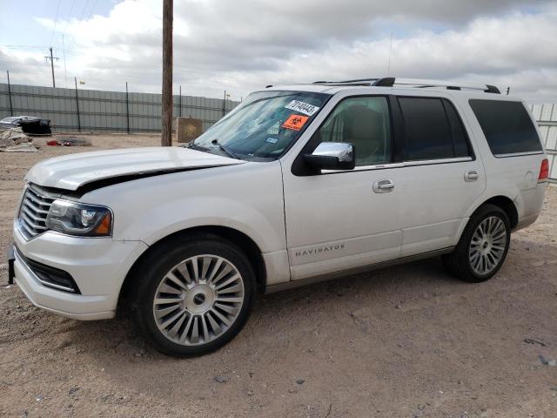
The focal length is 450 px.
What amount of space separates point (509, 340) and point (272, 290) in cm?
190

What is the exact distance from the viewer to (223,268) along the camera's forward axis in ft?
10.0

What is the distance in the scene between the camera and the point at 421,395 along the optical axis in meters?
2.78

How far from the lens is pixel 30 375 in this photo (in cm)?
282

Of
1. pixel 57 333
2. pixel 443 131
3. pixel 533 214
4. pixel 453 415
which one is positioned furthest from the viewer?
pixel 533 214

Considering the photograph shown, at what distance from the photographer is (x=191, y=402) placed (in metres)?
2.64

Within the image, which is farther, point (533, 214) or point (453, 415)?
point (533, 214)

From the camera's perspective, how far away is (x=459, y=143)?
13.8 feet

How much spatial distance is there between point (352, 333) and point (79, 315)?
6.53 ft

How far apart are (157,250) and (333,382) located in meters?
1.41

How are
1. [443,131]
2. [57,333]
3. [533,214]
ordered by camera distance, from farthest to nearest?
[533,214] > [443,131] > [57,333]

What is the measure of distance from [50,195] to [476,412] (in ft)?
9.61

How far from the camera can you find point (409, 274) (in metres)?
4.86

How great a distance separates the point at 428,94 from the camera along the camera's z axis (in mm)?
4113

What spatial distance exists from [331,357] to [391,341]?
0.55 metres

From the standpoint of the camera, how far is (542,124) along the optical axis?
11688mm

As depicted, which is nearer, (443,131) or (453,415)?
(453,415)

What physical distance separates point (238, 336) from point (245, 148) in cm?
144

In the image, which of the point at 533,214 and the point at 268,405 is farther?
the point at 533,214

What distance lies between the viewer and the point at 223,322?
317 centimetres

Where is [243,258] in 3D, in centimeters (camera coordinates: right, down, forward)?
(-24, 34, 310)

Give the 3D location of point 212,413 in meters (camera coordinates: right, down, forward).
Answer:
(-0.38, 1.17, 2.56)

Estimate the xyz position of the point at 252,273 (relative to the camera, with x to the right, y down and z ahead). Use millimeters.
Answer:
(-182, 460, 3172)
